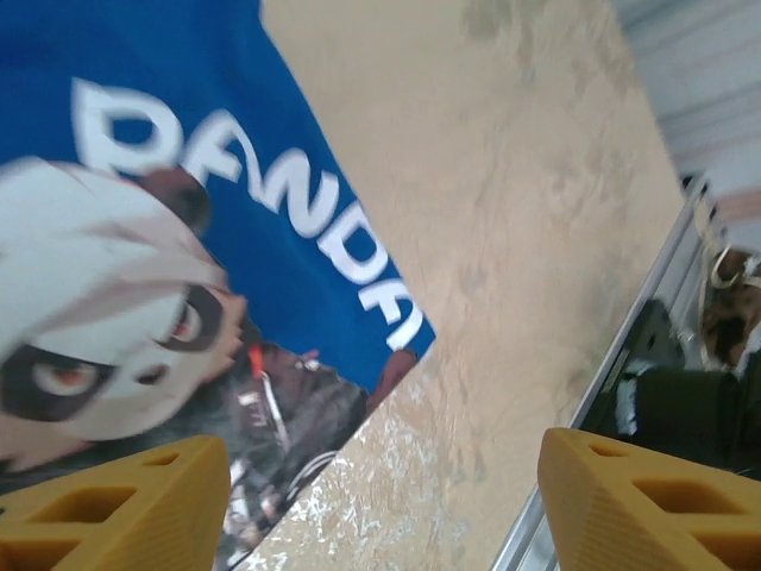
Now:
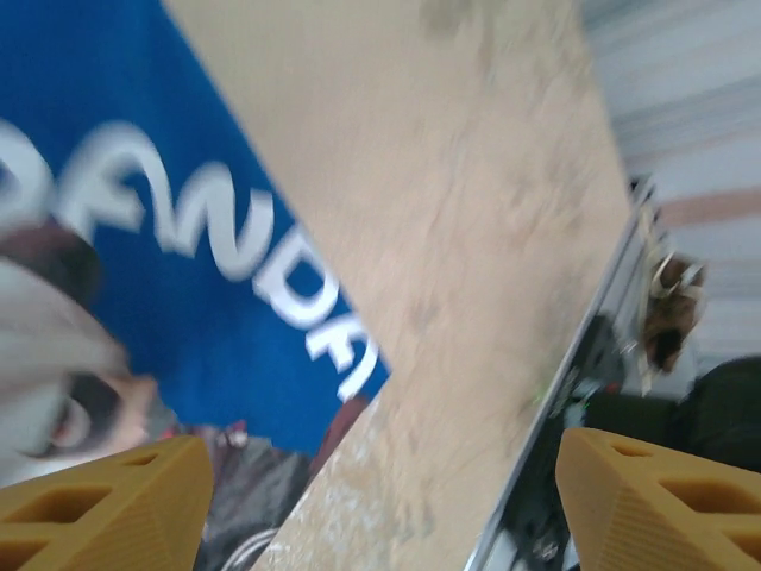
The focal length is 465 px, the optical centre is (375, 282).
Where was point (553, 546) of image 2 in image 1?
hidden
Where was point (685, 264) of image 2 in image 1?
[745, 255]
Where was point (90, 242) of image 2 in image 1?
[205, 188]
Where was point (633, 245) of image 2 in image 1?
[688, 237]
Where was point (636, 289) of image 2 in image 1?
[694, 279]
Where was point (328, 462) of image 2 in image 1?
[386, 398]
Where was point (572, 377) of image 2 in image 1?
[624, 356]
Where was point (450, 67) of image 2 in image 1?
[490, 64]
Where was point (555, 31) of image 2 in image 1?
[594, 32]
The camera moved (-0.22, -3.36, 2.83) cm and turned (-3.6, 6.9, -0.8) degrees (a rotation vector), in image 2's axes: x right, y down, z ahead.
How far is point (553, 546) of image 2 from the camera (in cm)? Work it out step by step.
In image 1: hidden, so can't triangulate
Depth by eye ~ 30.4 cm
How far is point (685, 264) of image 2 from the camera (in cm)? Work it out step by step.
In image 1: (745, 255)
Lens distortion: small
Corrected for the turn = (745, 255) rotated by (3.6, -6.9, 0.8) degrees = (663, 233)
Parallax in y = 233 - 264 = -31 px
Pixels from centre = 233 - 282 = -49 px
Depth = (focal length * move down - pixels from centre * move ahead) / parallax = (465 * (-3.36) - (-49) * 2.83) / (-31) = (-1562.4 - (-138.67)) / (-31) = -1423.73 / (-31) = 45.9 cm
